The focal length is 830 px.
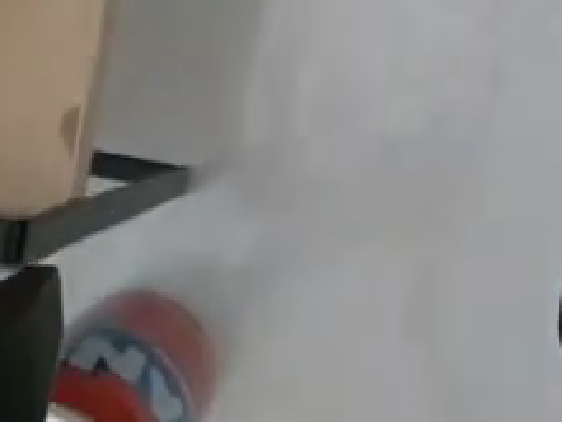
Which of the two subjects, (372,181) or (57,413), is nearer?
(57,413)

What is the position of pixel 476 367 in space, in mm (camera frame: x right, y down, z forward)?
(77, 61, 336)

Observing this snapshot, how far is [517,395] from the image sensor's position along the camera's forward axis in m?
0.336

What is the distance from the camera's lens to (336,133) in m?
0.329

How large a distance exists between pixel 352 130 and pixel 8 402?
0.828 feet

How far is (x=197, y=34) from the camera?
1.076ft

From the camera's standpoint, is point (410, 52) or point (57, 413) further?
point (410, 52)

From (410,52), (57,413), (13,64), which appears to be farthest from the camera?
(410,52)

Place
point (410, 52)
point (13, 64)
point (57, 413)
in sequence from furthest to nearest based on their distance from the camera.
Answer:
point (410, 52) → point (57, 413) → point (13, 64)

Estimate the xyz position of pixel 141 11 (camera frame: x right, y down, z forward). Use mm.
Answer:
(-57, -82, 328)

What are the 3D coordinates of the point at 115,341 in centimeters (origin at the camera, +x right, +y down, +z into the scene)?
(-5.4, 4.2, 26.9)

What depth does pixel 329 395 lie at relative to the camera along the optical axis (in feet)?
1.122

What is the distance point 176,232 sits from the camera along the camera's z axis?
0.338 meters

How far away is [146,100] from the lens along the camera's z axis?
333mm

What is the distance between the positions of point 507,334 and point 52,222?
20.8 centimetres

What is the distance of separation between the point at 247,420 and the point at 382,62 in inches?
6.14

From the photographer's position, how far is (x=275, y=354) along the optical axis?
342 millimetres

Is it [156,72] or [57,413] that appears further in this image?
[156,72]

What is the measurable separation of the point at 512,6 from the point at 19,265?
22.3 cm

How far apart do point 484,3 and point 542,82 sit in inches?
1.49

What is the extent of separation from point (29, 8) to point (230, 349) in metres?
0.193

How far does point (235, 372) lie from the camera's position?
344 mm

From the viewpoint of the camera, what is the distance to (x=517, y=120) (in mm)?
324
